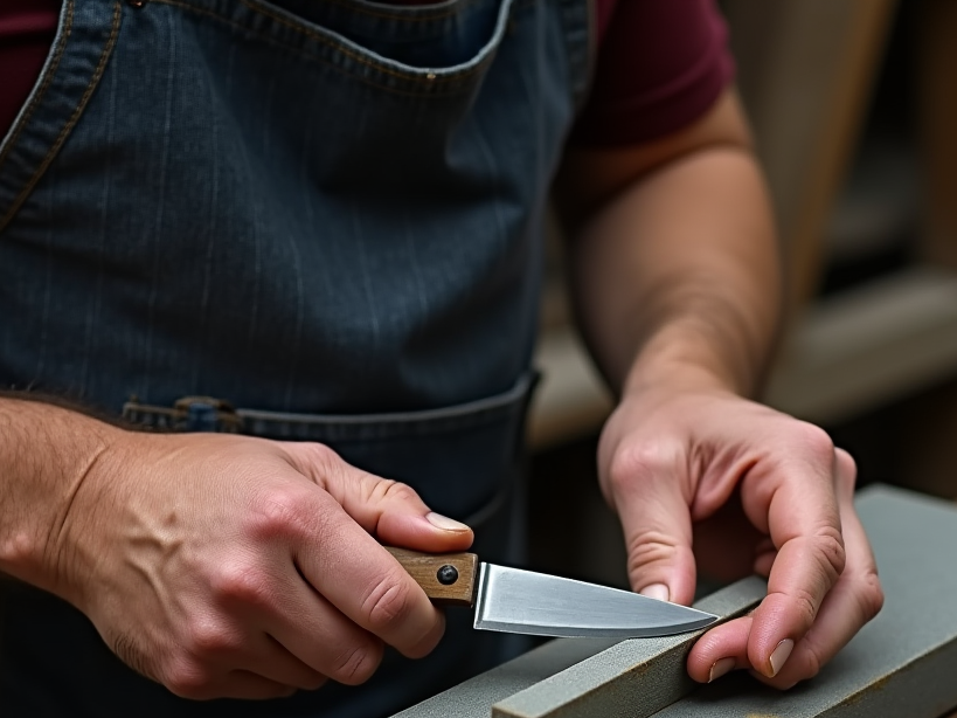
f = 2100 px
how far away is the spot at pixel [285, 519] from the camera in this shot
[mm] Format: JSON
=> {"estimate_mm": 663}
How far does the camera sit from the metal tool at [545, 601]? [mm] Format: JSON
=> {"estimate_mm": 702}
Is the spot at pixel [761, 301] further back in the scene than the sharpening stone at [601, 695]? Format: JSON
=> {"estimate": true}
what is distance between the metal tool at [545, 601] and the sharpening stone at [601, 695]
[mm] Format: JSON
=> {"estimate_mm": 50}
distance camera the spot at pixel [124, 253]
[mm] Format: JSON
=> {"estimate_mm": 736}
How much distance separates the camera from the spot at pixel [252, 582]? [mm] Format: JSON
=> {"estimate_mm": 665}
